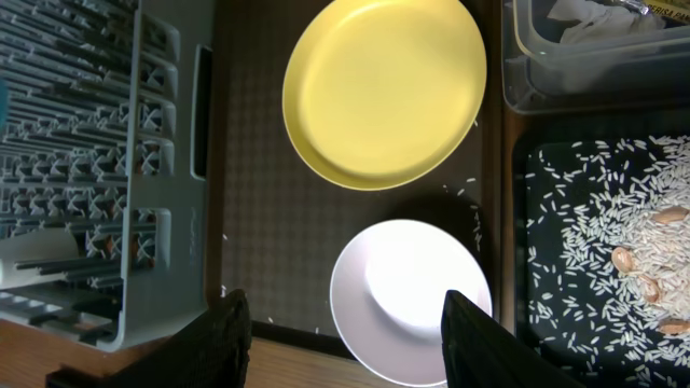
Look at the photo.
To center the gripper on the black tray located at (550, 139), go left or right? For the black tray located at (550, 139), it's right.
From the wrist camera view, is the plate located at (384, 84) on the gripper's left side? No.
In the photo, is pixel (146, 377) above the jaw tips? No.
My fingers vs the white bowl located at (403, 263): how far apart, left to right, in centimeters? I'd say 5.2 cm right.
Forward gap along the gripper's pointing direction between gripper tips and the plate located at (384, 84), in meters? The plate located at (384, 84) is 0.261 m ahead.
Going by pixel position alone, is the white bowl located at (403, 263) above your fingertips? Yes.
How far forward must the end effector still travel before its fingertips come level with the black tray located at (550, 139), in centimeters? 18.3 cm more.
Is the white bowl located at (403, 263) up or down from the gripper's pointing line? It's down in the gripper's frame.
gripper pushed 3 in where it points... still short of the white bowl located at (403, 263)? Yes.
